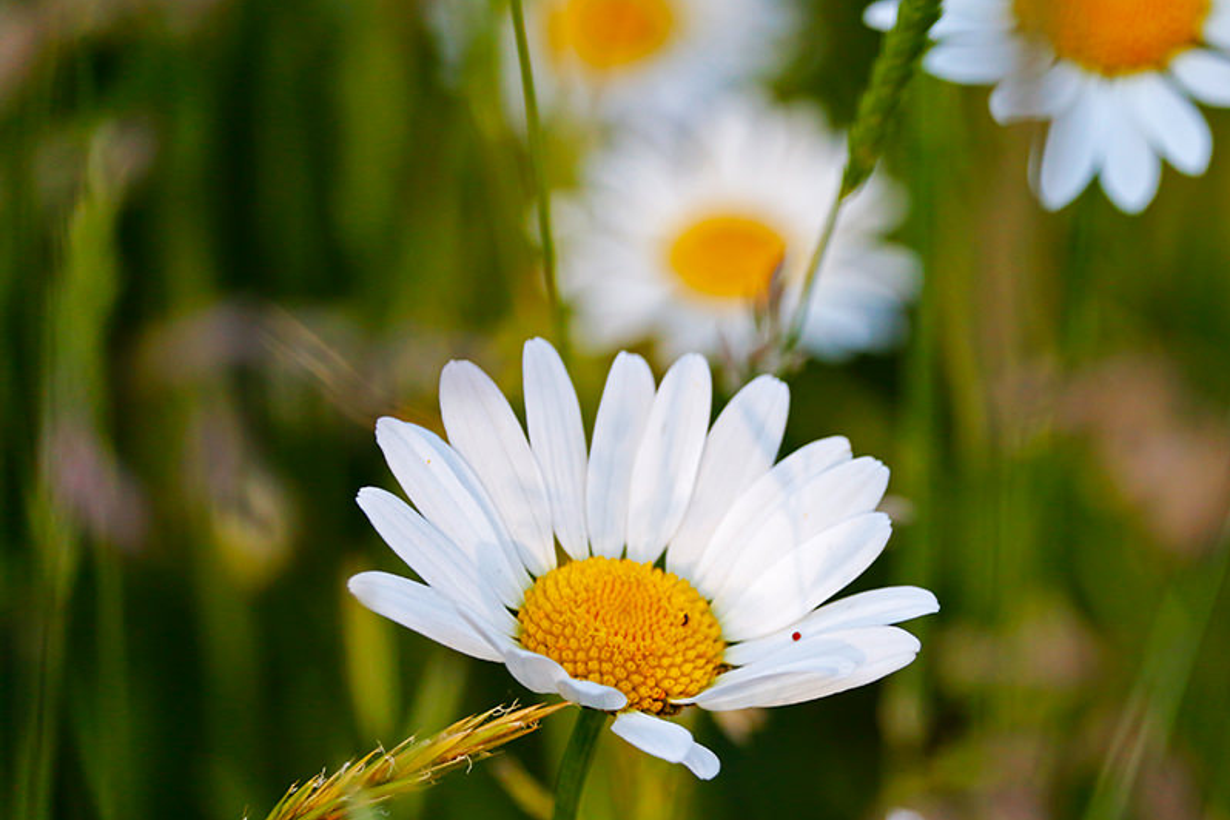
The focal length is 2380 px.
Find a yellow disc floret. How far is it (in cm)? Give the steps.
Pixel: (625, 629)
Endpoints: (526, 597), (719, 662)
Size in pixels = √((719 − 526)² + (662 − 597)²) = 204 px
True size ≈ 1.6 cm
Depth = focal length × true size / size in pixels = 2380 × 1.6 / 204 = 18.7 cm
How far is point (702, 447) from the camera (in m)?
0.20
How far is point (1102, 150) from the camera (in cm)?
22.0
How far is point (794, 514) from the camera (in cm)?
19.2
